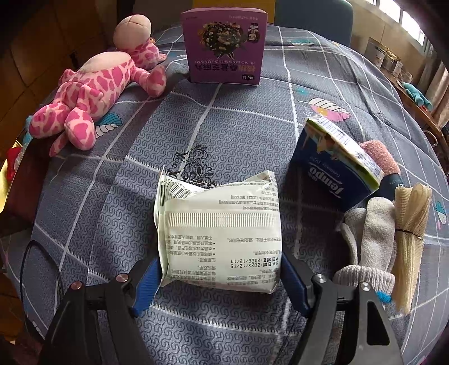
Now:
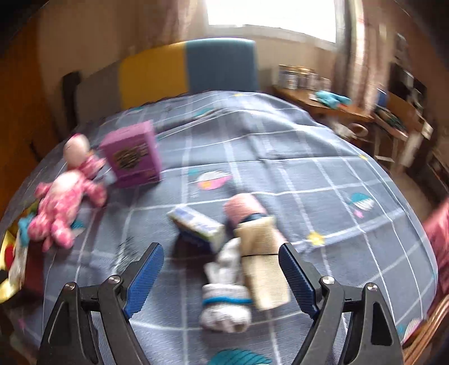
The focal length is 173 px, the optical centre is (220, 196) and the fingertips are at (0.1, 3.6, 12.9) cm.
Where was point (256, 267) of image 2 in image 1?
[413, 252]
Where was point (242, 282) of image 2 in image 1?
[391, 270]
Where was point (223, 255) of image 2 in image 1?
[373, 220]
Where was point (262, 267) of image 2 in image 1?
[414, 254]
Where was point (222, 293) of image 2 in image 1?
[380, 286]
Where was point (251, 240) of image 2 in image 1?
[417, 212]
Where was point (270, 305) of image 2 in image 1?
[409, 309]
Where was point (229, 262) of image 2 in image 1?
[385, 234]
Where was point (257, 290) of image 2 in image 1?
[409, 286]
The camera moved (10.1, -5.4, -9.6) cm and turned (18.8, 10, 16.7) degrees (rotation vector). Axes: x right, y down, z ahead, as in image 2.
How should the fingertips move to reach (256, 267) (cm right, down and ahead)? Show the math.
In image 1: (413, 252)
Lens distortion: too large to triangulate
Estimated depth ≈ 17.0 cm
Right of the camera ≈ 3.9 cm
Down from the camera ≈ 7.6 cm
From the fingertips = (right, down, depth) − fingertips = (3.9, 7.6, 17.0) − (0.1, 3.6, 12.9) = (3.8, 4.0, 4.1) cm
Would the fingertips close on that exact spot? no
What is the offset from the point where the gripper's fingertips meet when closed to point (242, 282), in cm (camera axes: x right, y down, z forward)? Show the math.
In image 1: (391, 270)
Lens distortion: too large to triangulate
Estimated depth ≈ 16.8 cm
Right of the camera ≈ 2.4 cm
Down from the camera ≈ 9.3 cm
From the fingertips = (right, down, depth) − fingertips = (2.4, 9.3, 16.8) − (0.1, 3.6, 12.9) = (2.3, 5.7, 3.9) cm
Would the fingertips close on that exact spot? no
